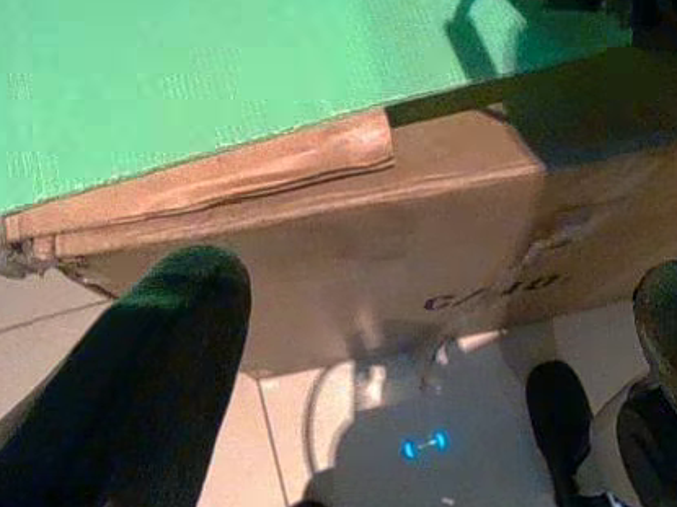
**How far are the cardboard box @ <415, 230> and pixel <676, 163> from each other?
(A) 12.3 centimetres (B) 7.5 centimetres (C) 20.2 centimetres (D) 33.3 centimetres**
(A) 12.3 centimetres

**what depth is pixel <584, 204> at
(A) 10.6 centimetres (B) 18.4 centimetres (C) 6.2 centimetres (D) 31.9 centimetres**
(D) 31.9 centimetres

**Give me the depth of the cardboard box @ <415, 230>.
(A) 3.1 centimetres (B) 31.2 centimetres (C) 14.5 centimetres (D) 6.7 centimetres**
(B) 31.2 centimetres

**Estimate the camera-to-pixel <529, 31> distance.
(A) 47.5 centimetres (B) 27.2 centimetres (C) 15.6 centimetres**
(B) 27.2 centimetres

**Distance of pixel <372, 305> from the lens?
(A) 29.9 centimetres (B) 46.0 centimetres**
(B) 46.0 centimetres

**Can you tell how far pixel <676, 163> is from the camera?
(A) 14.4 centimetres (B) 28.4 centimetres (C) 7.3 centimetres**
(B) 28.4 centimetres

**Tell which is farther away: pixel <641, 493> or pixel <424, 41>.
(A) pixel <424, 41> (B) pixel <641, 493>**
(B) pixel <641, 493>

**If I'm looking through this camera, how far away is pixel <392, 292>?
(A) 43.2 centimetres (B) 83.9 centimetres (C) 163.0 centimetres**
(A) 43.2 centimetres

